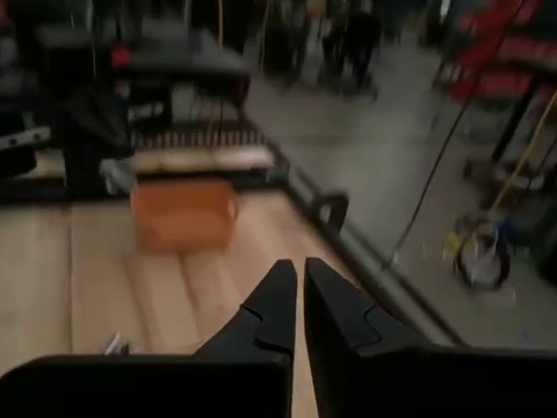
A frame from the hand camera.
(1) The spot at pixel column 257, row 29 or the spot at pixel column 384, row 150, which one's closer?
Solution: the spot at pixel column 384, row 150
(2) How far from the camera would you say the spot at pixel column 60, row 214 is? A rough figure will do.
Solution: around 0.6 meters
(3) I'd like the distance from the camera to the spot at pixel column 280, row 249. A rough figure will do.
Solution: around 0.6 meters
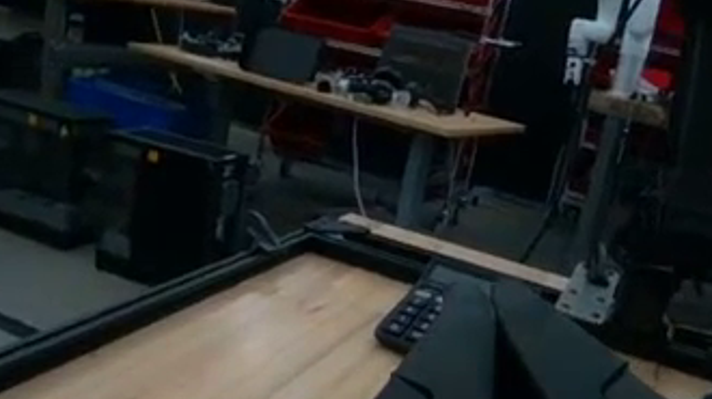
(4) The spot at pixel column 24, row 244 or the spot at pixel column 313, row 324, which one's closer?
Solution: the spot at pixel column 313, row 324
(5) How far from the camera would you say the spot at pixel column 89, row 156 is? A rough figure will do.
Solution: around 2.9 meters
(6) I'd like the distance from the camera to the spot at pixel column 505, row 214. A rough figure will do.
Solution: around 3.7 meters
